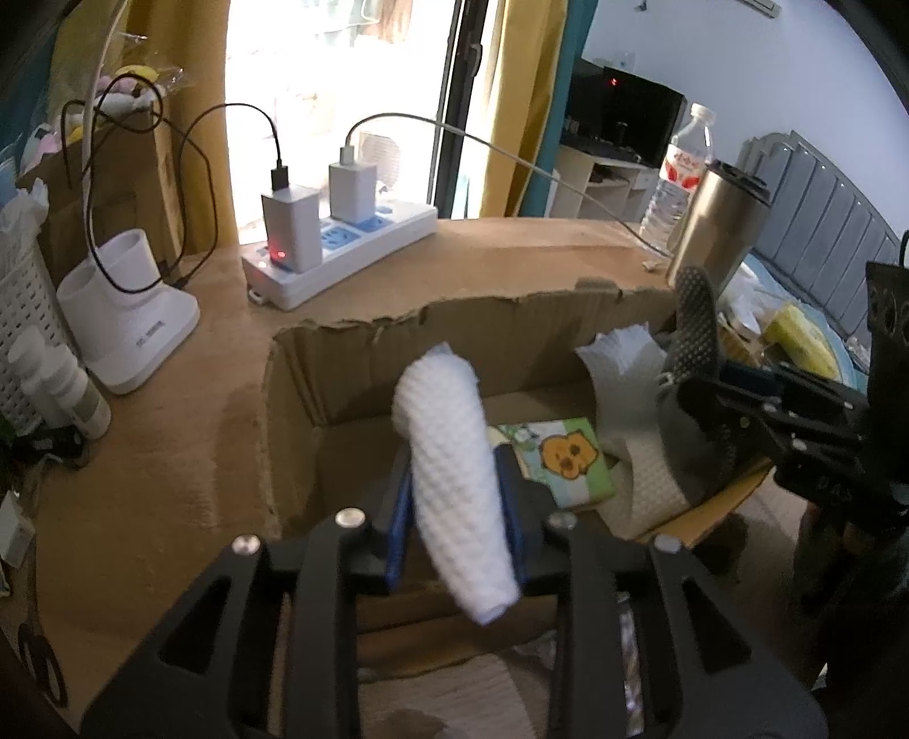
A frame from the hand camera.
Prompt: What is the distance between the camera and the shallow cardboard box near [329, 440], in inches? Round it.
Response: It's 7in away.

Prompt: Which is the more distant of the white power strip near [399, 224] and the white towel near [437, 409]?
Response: The white power strip.

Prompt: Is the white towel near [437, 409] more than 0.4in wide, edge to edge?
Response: yes

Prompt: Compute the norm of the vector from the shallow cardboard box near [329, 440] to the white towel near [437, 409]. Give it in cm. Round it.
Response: 8cm or so.

